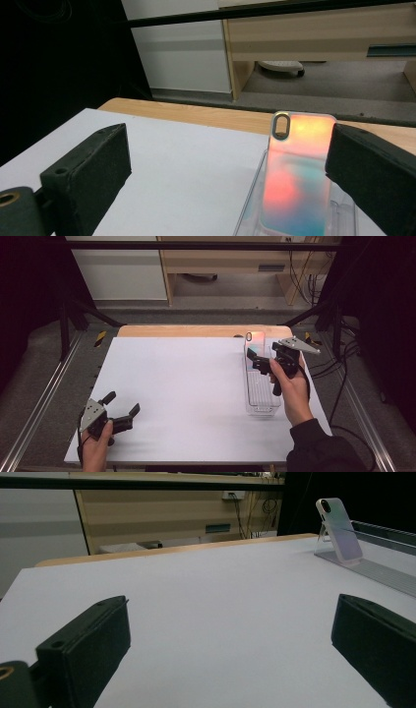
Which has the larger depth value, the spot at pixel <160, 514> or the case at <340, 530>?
The spot at pixel <160, 514> is further.

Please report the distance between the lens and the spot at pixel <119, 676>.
About 182 millimeters from the camera.

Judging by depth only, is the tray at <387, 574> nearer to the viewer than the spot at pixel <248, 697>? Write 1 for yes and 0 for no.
0

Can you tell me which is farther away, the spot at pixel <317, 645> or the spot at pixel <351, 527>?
It would be the spot at pixel <351, 527>.

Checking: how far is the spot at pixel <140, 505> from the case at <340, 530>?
Roughly 1192 millimeters in a straight line.

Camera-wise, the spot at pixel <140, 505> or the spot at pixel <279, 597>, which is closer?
The spot at pixel <279, 597> is the nearer one.

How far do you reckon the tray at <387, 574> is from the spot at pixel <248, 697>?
That's roughly 364 millimeters.

